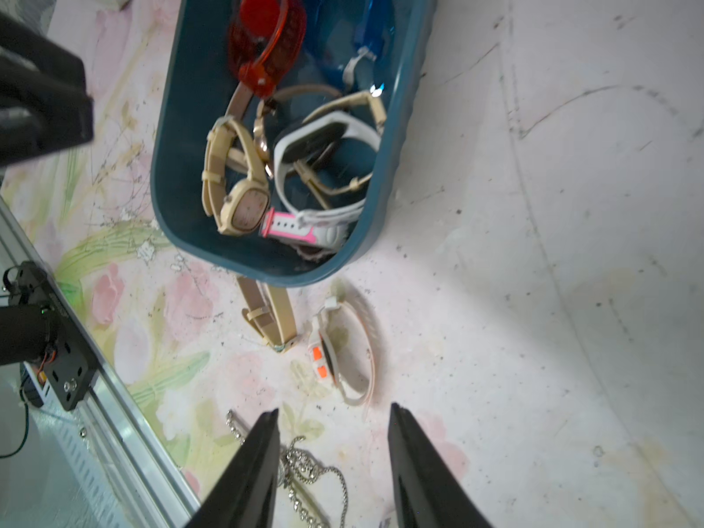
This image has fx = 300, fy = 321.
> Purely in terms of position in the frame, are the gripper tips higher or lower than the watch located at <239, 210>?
lower
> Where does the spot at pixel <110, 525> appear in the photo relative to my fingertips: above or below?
below
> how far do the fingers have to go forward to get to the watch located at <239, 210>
11.4 cm
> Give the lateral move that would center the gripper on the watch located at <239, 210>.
5.8 cm to the left
